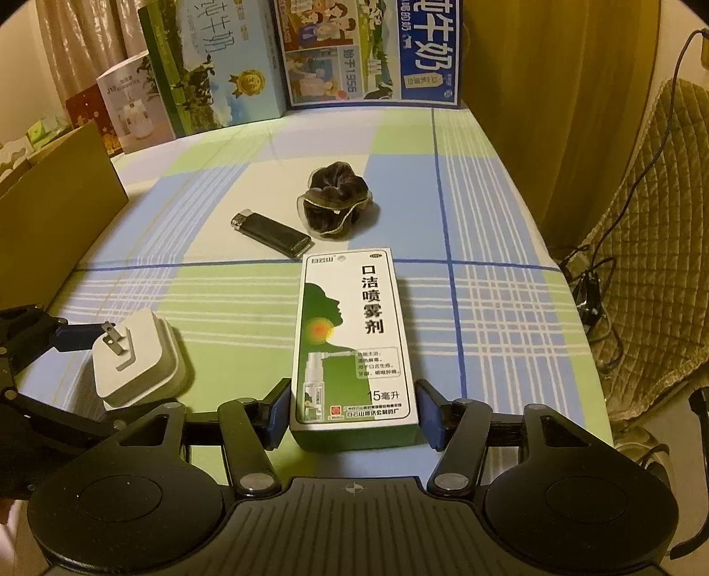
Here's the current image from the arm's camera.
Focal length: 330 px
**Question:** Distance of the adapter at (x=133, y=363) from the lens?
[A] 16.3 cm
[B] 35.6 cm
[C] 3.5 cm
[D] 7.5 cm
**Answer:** A

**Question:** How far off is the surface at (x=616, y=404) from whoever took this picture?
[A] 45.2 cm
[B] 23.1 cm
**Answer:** A

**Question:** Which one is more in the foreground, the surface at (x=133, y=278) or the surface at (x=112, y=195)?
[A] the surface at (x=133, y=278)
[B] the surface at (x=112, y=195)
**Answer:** A

